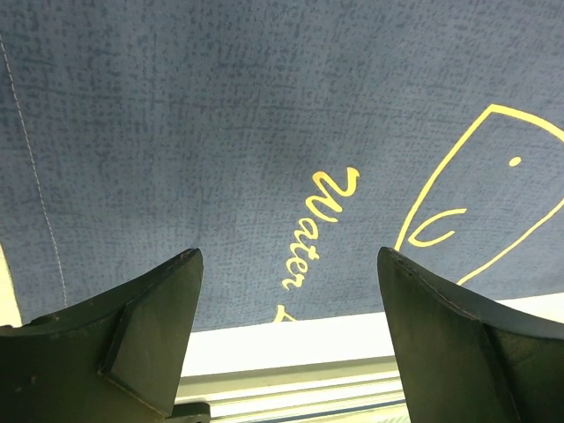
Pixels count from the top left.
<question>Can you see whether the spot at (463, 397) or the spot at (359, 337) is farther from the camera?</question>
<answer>the spot at (359, 337)</answer>
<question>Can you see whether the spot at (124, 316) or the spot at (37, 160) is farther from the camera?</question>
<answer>the spot at (37, 160)</answer>
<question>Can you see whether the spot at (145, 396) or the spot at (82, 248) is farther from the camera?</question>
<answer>the spot at (82, 248)</answer>
